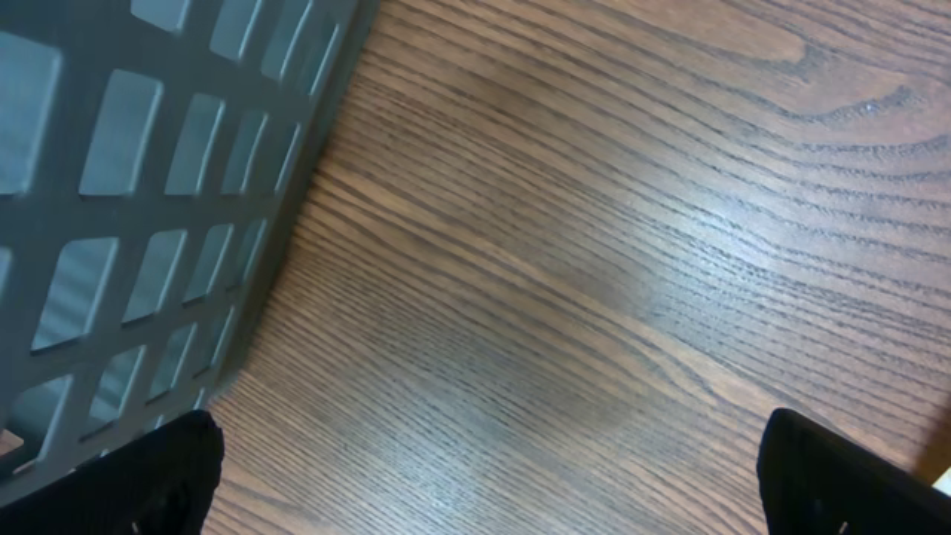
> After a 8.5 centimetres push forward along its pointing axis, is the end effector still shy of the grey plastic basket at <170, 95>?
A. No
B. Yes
A
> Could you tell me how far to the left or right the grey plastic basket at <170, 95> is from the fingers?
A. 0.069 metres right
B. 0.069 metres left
B
